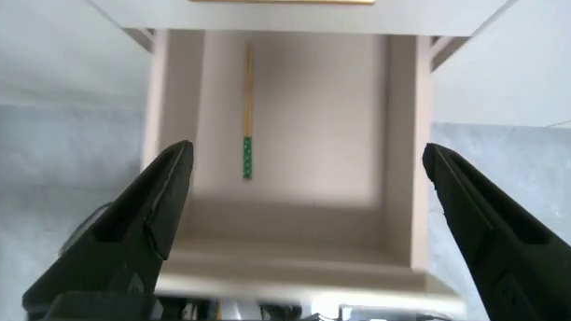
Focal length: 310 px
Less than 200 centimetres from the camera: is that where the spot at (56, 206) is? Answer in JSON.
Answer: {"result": true}
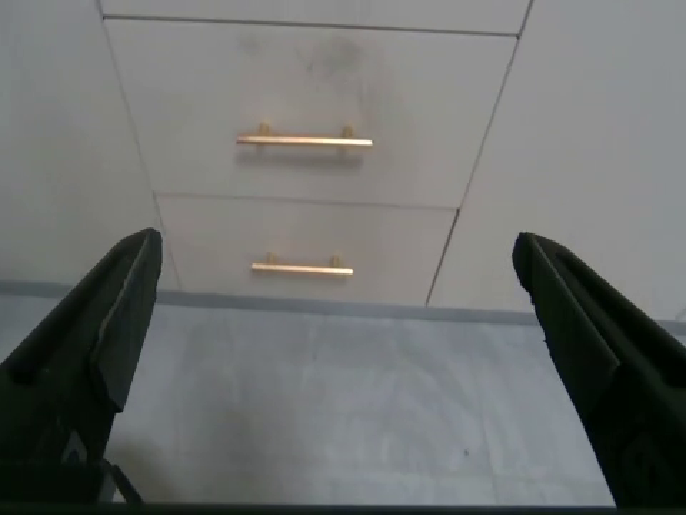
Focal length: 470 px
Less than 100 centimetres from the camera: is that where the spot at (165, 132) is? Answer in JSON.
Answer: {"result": true}
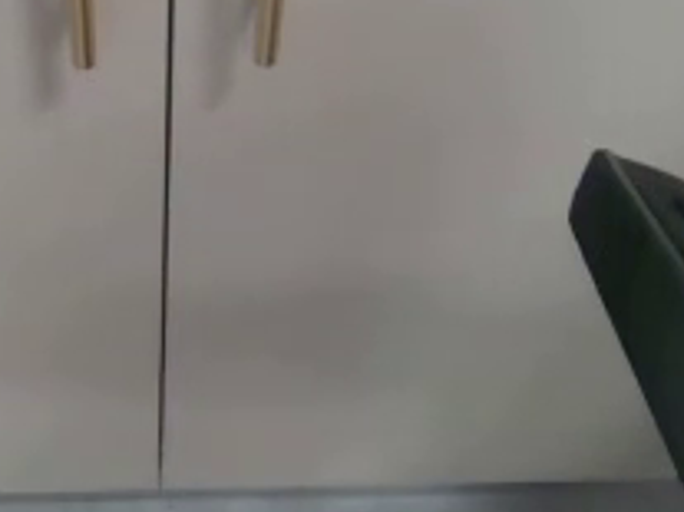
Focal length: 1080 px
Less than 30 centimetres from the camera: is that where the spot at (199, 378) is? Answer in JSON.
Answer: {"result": false}
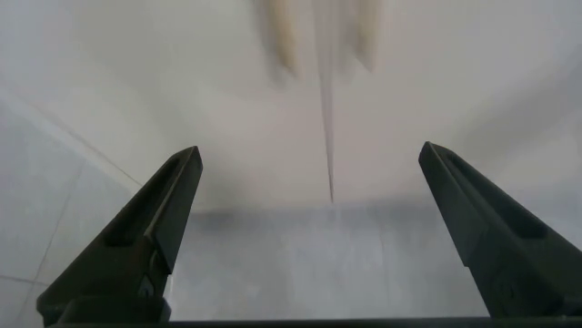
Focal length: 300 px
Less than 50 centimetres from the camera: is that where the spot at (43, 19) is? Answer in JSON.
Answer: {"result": true}
